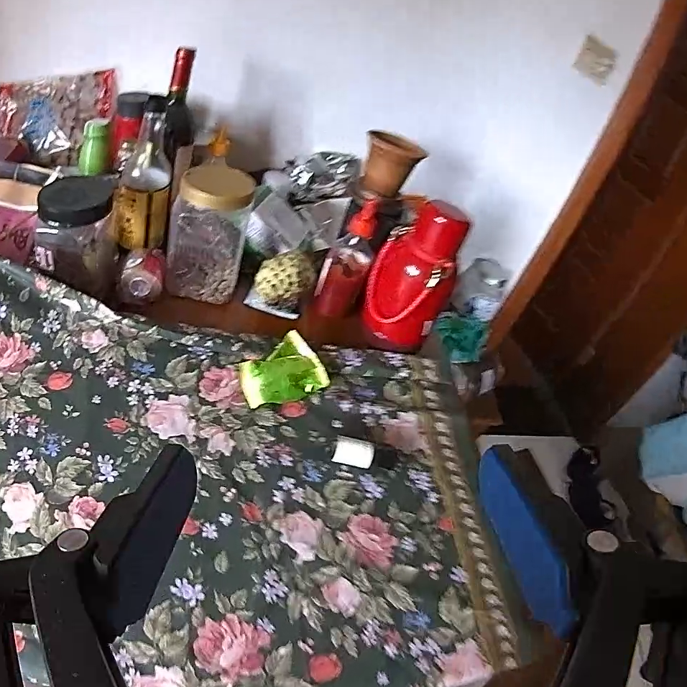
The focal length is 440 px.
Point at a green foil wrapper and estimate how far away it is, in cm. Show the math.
Position in the image: (291, 374)
Endpoints: (270, 354), (293, 400)
Span in the image = √((293 − 270)² + (400 − 354)²) = 51 px
True span ≈ 5.7 cm
Distance = focal length × true span / span in the image = 440 × 5.7 / 51 = 49.2 cm
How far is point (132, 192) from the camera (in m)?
0.488
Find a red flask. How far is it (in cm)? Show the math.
Position in the image: (415, 269)
Endpoints: (382, 346), (446, 201)
Span in the image = √((446 − 382)² + (346 − 201)²) = 158 px
True span ≈ 19.9 cm
Distance = focal length × true span / span in the image = 440 × 19.9 / 158 = 55.4 cm
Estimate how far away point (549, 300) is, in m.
1.787
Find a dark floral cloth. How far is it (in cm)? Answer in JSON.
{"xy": [7, 406], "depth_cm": 34.9}
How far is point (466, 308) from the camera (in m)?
0.939
